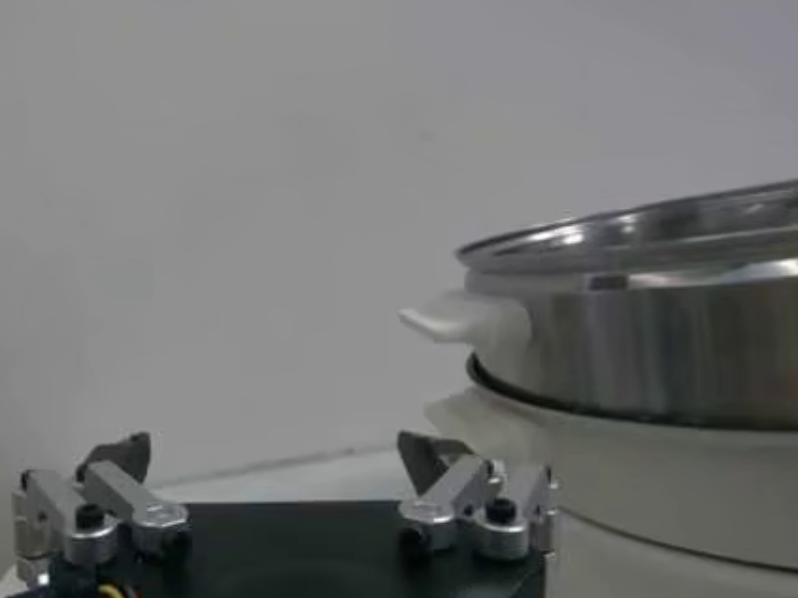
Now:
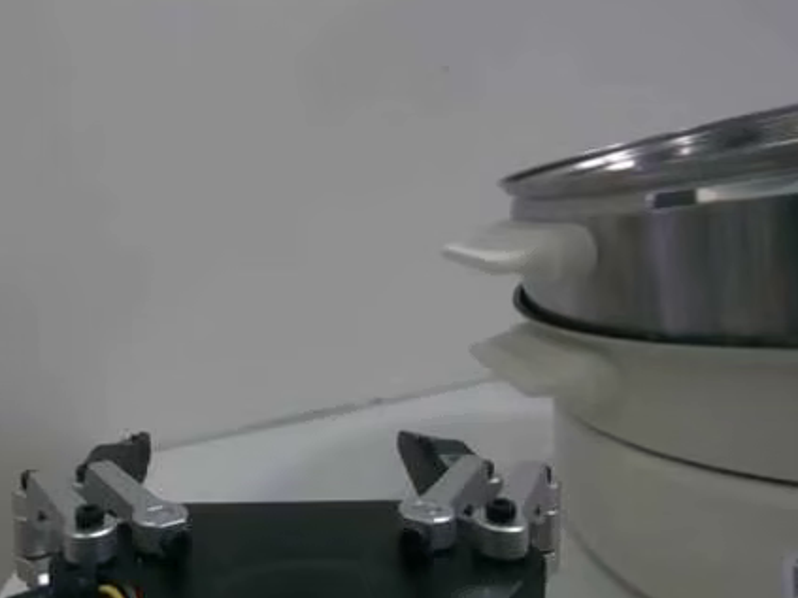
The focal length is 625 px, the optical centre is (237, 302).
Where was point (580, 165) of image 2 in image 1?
[542, 234]
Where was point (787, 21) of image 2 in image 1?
[748, 103]
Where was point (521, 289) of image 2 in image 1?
[474, 356]
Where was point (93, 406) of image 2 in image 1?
[71, 443]
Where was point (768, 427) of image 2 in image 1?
[690, 502]
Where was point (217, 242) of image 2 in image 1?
[201, 288]
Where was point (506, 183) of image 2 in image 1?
[461, 254]
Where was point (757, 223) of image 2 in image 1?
[681, 310]
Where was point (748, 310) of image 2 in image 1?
[669, 390]
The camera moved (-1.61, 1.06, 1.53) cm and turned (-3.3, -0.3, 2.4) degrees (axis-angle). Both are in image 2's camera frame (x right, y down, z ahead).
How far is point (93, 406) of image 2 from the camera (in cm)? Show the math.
Match in image 1: (71, 443)
Lens distortion: small
Corrected for the turn = (71, 443) rotated by (3.3, 0.3, -2.4) degrees = (82, 412)
Shift in x = 82 - 93 = -11 px
Pixels from centre = 82 - 237 = -155 px
Depth = (focal length * move right - pixels from centre * move ahead) / shift = (625 * (-1.61) - (-155) * 1.53) / (-11) = (-1006.25 - (-237.15)) / (-11) = -769.1 / (-11) = 69.9 cm
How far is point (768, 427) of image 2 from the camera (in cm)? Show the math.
Match in image 1: (690, 502)
Lens distortion: small
Corrected for the turn = (690, 502) rotated by (3.3, 0.3, -2.4) degrees = (695, 445)
Shift in x = 695 - 768 = -73 px
Pixels from centre = 695 - 237 = 458 px
Depth = (focal length * move right - pixels from centre * move ahead) / shift = (625 * (-1.61) - 458 * 1.53) / (-73) = (-1006.25 - 700.74) / (-73) = -1706.99 / (-73) = 23.4 cm
